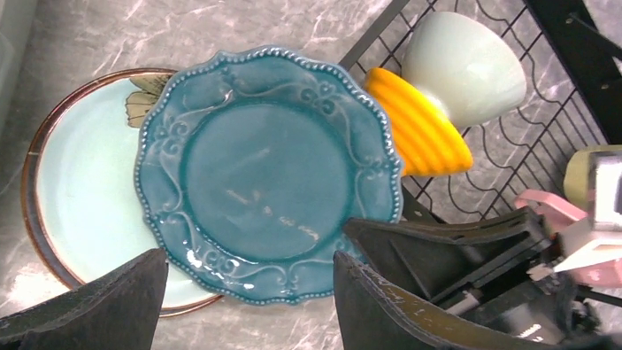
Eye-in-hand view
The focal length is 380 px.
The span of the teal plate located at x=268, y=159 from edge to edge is 190 mm.
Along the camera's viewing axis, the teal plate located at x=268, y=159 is 296 mm out.
